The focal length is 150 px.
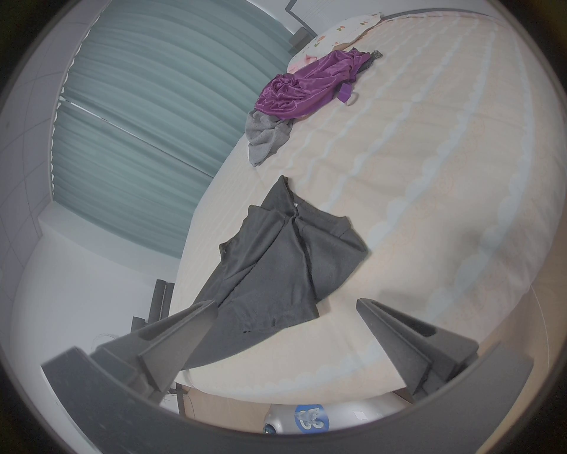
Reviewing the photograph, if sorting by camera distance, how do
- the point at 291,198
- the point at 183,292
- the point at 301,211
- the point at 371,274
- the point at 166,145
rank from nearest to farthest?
the point at 371,274 < the point at 301,211 < the point at 291,198 < the point at 183,292 < the point at 166,145

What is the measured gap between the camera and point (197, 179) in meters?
1.612

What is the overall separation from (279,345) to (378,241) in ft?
0.509

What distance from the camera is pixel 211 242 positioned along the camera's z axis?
47.9 cm

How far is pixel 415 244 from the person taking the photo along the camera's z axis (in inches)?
3.83

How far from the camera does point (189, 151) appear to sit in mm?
1378

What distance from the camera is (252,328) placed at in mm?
179

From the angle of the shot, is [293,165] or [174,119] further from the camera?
[174,119]

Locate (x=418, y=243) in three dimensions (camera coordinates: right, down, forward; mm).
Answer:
(107, 13, 96)

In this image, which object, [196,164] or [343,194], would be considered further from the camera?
[196,164]

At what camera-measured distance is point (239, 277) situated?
0.256m

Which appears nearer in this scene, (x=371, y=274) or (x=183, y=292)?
(x=371, y=274)

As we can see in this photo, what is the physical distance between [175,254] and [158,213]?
0.893 metres

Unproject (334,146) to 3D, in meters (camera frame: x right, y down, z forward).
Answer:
(0.081, -0.125, 0.217)

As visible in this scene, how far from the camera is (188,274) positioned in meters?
0.605

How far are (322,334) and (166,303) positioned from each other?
8.092 feet

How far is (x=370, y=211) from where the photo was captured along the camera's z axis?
13.9cm

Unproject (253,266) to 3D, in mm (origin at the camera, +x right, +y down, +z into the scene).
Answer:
(-48, 64, 243)

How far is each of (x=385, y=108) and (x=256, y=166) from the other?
0.371m

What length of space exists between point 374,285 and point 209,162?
1829mm

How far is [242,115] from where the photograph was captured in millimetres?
1293

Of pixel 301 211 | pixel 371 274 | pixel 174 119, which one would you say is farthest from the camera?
pixel 174 119

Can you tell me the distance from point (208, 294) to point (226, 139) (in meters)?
1.562
